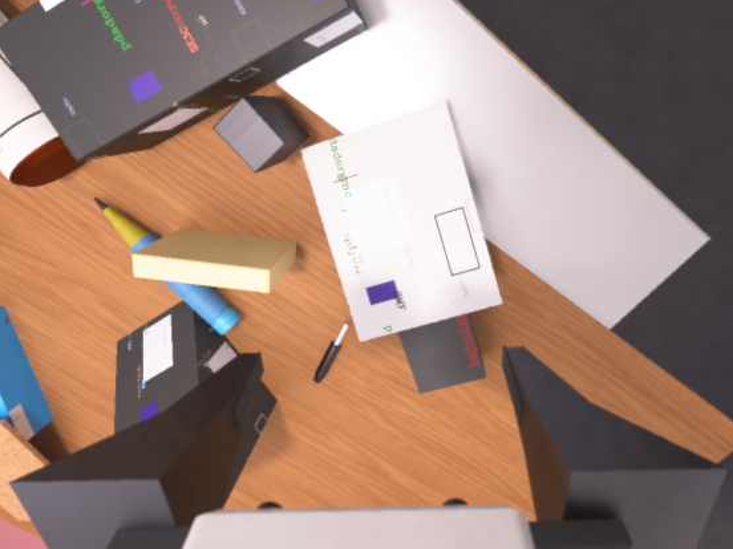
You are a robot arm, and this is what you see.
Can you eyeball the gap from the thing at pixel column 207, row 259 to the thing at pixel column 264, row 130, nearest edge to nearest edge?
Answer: 0.048 m.
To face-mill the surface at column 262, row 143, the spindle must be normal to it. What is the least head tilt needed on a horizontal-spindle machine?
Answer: 90°.
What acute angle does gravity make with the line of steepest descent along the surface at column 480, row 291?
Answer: 76°.
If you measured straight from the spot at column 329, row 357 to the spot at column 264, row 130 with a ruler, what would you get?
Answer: 0.154 m.
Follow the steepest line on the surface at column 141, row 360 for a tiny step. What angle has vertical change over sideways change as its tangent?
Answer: 51°.
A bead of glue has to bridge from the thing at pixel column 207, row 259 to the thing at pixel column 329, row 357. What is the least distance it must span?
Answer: 0.050 m.
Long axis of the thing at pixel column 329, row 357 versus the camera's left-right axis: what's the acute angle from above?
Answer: 64°.
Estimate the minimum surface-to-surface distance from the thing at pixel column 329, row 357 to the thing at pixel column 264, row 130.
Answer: 0.107 m.
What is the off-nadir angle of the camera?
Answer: 21°.
